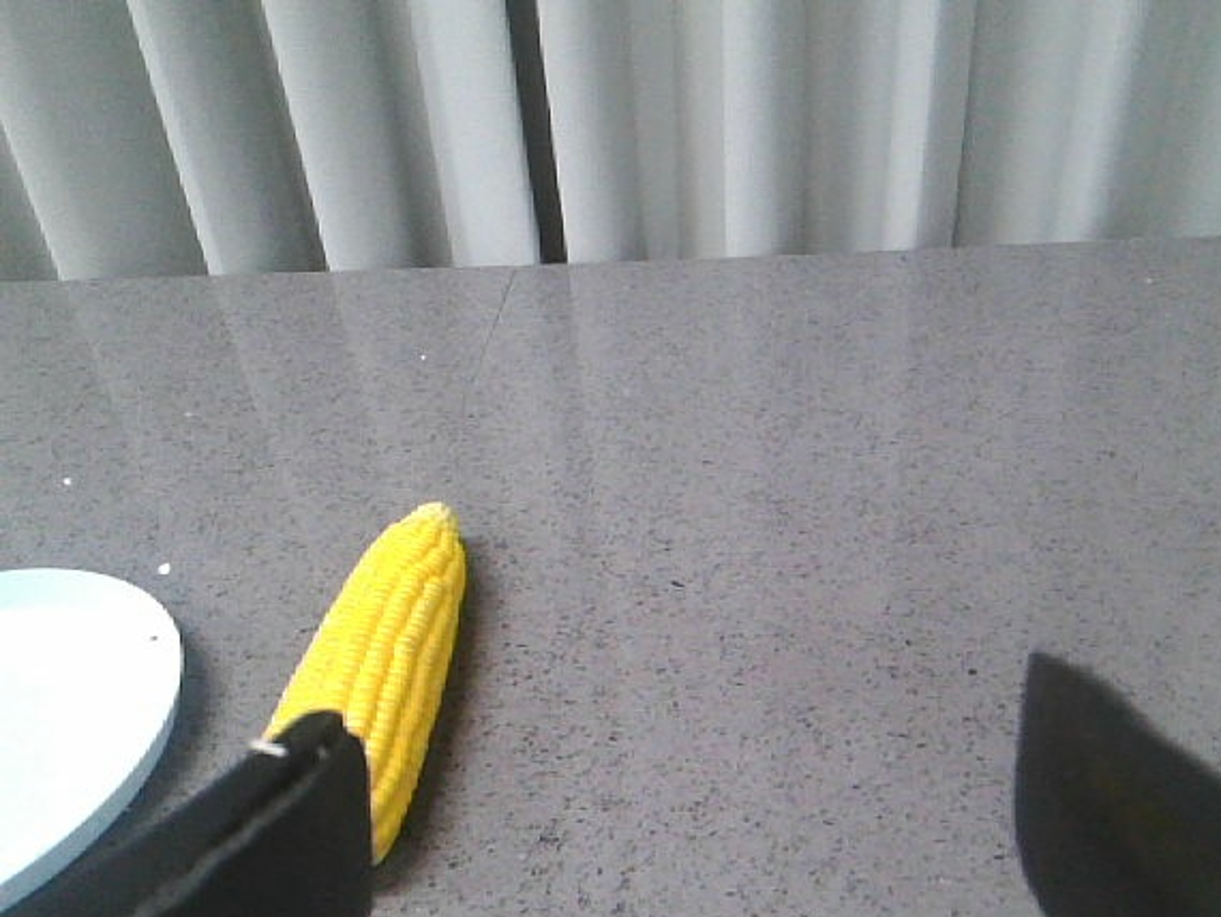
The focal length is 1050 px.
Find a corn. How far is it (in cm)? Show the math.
Position in the image: (388, 654)
Opposite edges: (313, 640), (442, 697)
Size in pixels = √((442 − 313)² + (697 − 640)²) = 141 px
Real size ≈ 4.9 cm
Depth = focal length × real size / size in pixels = 1050 × 4.9 / 141 = 36.5 cm
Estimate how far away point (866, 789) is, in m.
0.36
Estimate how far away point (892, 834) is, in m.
0.34
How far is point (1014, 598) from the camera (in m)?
0.43
